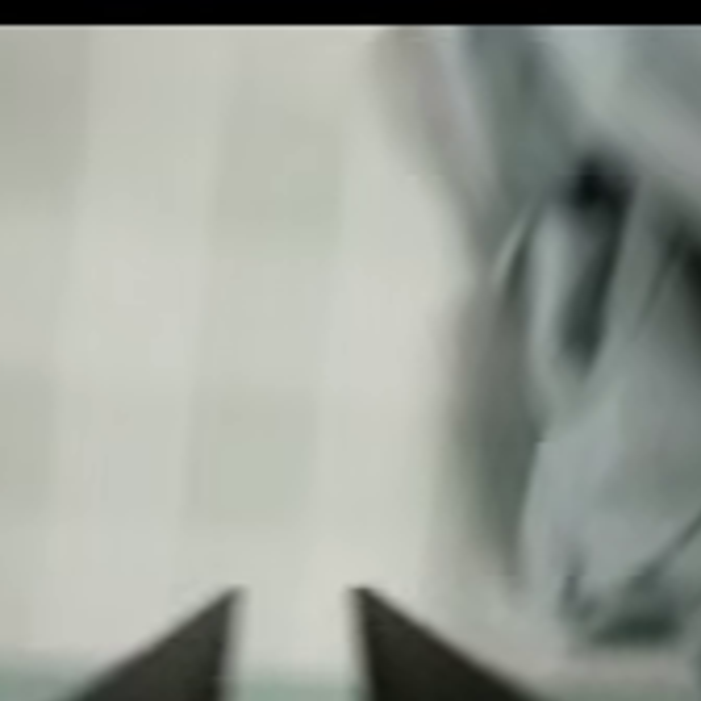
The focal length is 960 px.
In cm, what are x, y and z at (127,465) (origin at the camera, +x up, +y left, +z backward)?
(-3.6, 6.9, -29.2)

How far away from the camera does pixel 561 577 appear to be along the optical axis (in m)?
0.318

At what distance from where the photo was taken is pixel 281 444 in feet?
0.992

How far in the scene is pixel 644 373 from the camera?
32.8cm

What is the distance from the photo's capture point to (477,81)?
32.3 centimetres

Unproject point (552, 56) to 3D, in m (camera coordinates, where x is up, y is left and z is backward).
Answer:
(0.096, -0.066, -0.329)

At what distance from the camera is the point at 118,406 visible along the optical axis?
0.958 ft

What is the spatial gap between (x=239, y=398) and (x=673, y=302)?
0.491 ft

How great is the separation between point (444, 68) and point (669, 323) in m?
0.113

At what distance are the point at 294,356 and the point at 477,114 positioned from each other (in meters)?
0.100

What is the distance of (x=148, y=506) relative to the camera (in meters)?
0.292

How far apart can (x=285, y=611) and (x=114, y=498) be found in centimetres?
6.5

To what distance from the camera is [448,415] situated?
0.313 meters

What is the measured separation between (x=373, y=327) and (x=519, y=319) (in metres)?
0.049

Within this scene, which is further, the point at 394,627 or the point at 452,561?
the point at 452,561

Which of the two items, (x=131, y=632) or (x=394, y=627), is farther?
(x=131, y=632)

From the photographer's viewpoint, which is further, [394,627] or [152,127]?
[152,127]

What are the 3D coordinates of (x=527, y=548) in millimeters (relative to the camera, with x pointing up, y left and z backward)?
(-66, -59, -316)

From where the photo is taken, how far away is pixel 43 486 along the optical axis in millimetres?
286

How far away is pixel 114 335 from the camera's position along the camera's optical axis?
0.962ft

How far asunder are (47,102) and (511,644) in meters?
0.227
